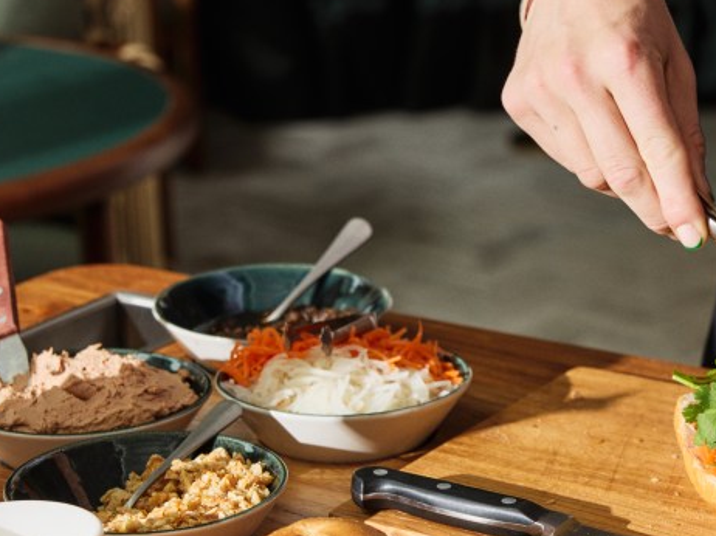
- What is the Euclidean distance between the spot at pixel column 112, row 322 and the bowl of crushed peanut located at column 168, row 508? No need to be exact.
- That's roughly 0.4 m.
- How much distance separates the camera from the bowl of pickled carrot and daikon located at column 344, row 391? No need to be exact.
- Close to 1.3 m.
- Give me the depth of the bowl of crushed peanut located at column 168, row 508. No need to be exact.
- 1.2 m from the camera.
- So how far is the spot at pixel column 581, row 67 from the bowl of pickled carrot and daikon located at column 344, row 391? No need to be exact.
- Looks like 0.2 m.
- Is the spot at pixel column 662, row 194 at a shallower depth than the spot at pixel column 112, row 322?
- yep
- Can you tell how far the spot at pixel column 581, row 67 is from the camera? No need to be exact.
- The depth is 1.3 m.
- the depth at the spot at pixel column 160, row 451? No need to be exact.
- 1.2 m, roughly.
